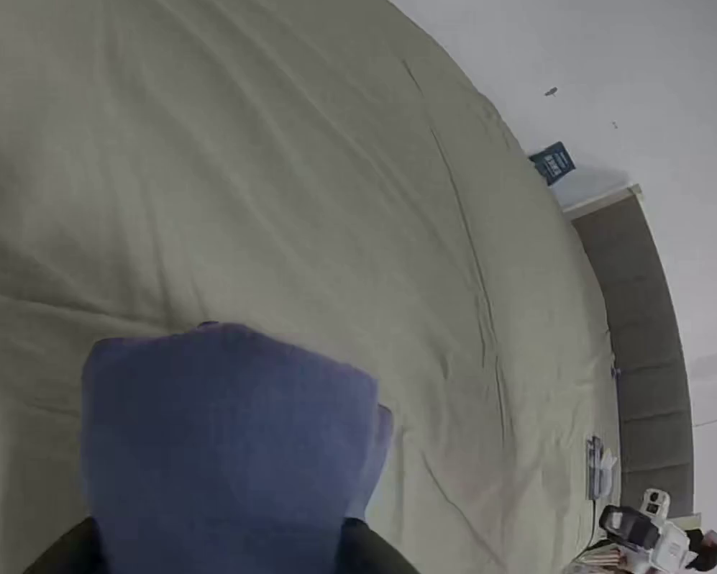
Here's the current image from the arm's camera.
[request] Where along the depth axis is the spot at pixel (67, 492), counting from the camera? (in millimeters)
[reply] 117 mm
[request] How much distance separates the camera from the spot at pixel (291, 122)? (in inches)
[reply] 12.0 in
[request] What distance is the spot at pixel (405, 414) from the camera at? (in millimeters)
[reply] 299 mm
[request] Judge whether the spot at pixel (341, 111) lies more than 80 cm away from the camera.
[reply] Nope
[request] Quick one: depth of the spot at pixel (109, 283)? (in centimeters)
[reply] 16.0 cm
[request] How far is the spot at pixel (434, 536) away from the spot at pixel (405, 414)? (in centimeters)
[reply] 11.2 cm
